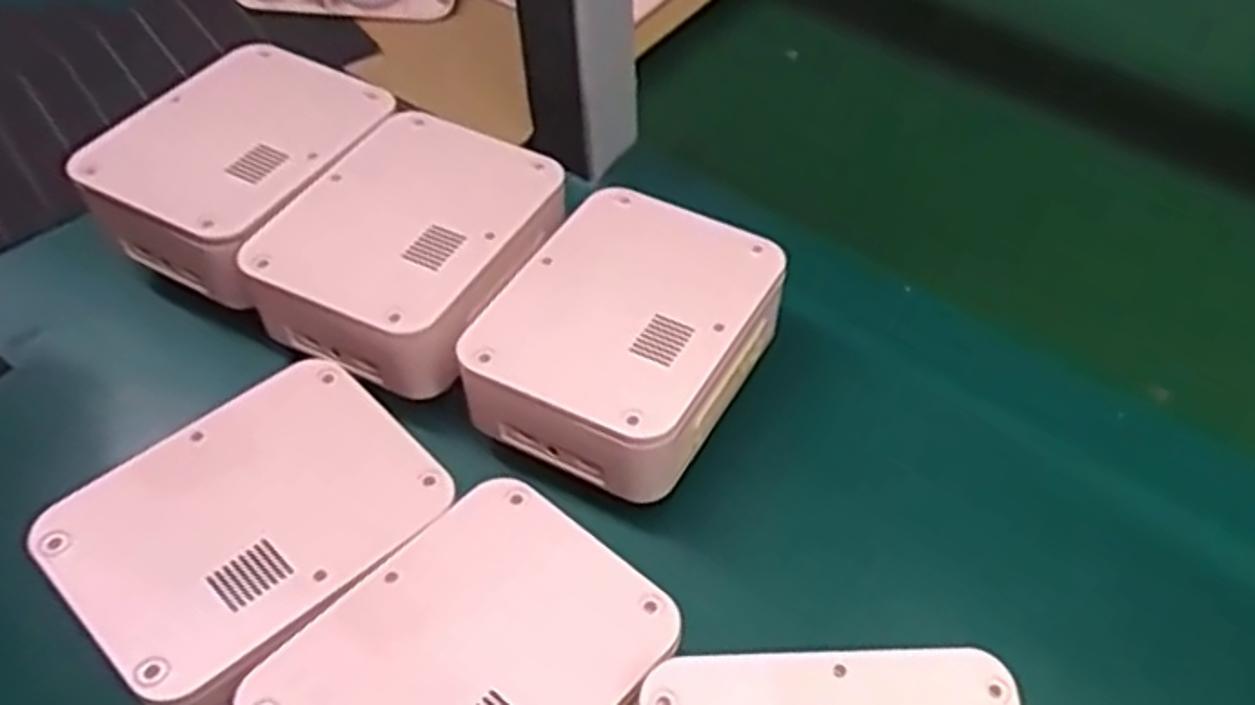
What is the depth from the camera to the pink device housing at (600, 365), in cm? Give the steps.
Edges: (703, 215), (542, 462)
Physical size parallel to the image plane ~ 12.6 cm
Size in the image = sqrt((703 - 542)**2 + (462 - 215)**2) = 295 px
Focal length ~ 1020 px
Depth = focal length * physical size / size in the image = 1020 * 12.6 / 295 = 43.6 cm
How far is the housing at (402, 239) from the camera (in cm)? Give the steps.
Edges: (468, 128), (316, 356)
Physical size parallel to the image plane ~ 12.4 cm
Size in the image = sqrt((468 - 316)**2 + (356 - 128)**2) = 274 px
Depth = focal length * physical size / size in the image = 1020 * 12.4 / 274 = 46.2 cm
